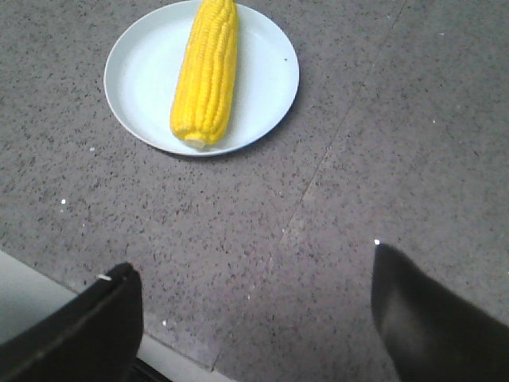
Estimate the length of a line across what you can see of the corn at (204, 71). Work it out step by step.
True span ≈ 4.9 cm
Edges: (182, 66), (234, 78)
Span in the image = √((234 − 182)² + (78 − 66)²) = 53 px
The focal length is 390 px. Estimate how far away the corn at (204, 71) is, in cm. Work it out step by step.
Depth = focal length × true span ÷ span in the image = 390 × 4.9 ÷ 53 = 36.1 cm
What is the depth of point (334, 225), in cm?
33.8
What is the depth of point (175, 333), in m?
0.30
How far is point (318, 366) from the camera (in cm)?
29.3
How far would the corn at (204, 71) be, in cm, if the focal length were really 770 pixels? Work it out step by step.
Depth = focal length × true span ÷ span in the image = 770 × 4.9 ÷ 53 = 71.2 cm
